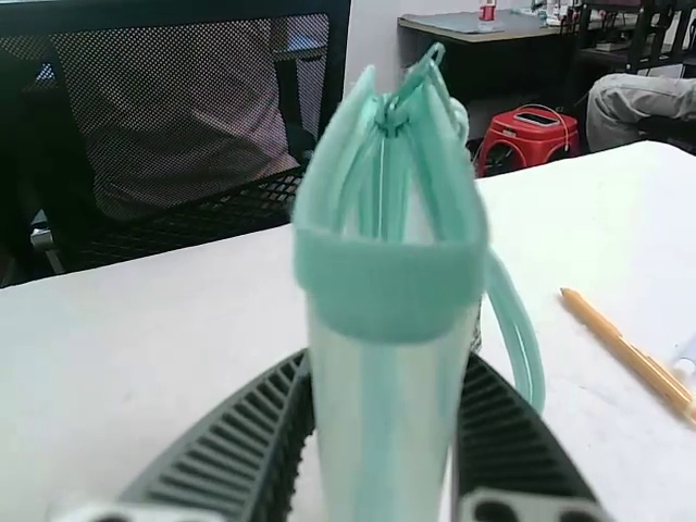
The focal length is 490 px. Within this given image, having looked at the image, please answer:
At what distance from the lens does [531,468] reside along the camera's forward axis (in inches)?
3.35

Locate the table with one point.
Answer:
(109,359)

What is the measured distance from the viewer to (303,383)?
113 millimetres

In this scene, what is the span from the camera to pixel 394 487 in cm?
11.0

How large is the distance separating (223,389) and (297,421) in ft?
0.652

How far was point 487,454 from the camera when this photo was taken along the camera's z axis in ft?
0.291

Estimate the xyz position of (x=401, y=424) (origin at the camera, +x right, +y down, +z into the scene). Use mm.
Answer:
(13, 35, 101)

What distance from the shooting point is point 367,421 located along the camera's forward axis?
101 mm

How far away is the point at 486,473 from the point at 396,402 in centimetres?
2.1

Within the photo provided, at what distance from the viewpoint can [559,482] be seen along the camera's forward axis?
82 mm

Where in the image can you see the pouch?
(386, 283)

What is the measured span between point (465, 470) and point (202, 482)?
0.045 metres

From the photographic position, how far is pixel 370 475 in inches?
4.28

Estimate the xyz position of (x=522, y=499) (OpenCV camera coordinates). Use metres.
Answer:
(0.028, 0.037, 0.075)

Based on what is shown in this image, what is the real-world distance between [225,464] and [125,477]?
198mm

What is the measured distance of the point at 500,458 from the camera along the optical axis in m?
0.088
